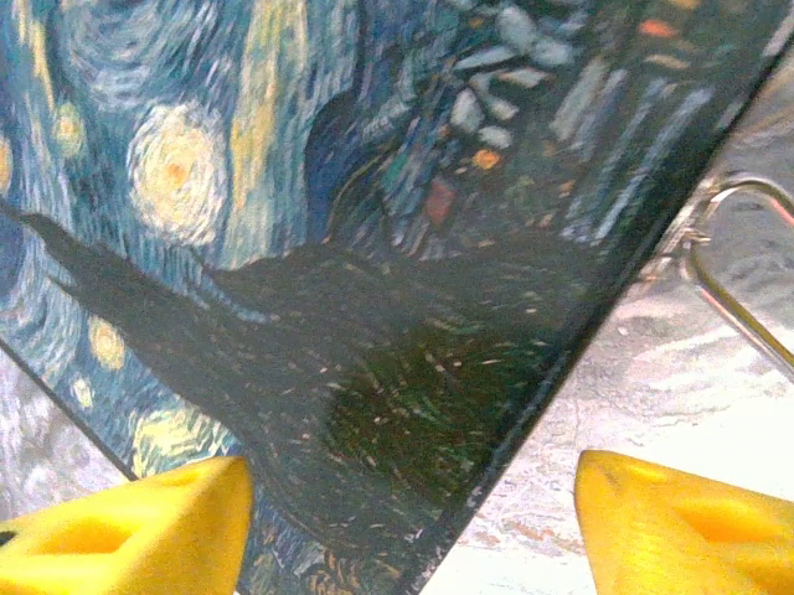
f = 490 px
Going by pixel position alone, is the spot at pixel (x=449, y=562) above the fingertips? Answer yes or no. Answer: no
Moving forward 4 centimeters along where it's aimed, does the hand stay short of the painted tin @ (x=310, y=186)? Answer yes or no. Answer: no
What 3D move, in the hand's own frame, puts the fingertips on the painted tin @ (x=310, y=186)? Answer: 2 centimeters to the left, then 5 centimeters up, then 2 centimeters forward
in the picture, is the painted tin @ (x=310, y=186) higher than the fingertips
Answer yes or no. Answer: yes
